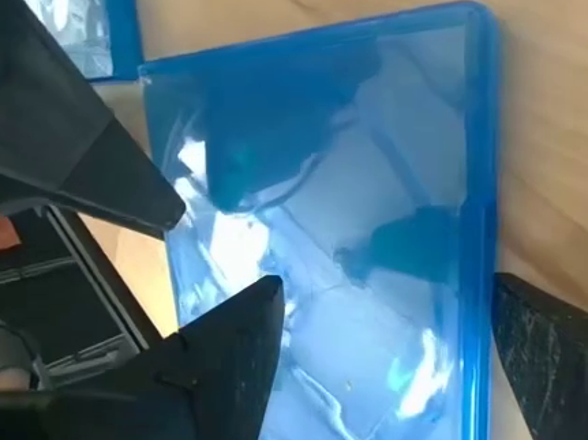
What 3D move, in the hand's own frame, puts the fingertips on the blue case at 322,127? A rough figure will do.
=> Left by 0.02 metres, up by 0.03 metres, forward by 0.05 metres
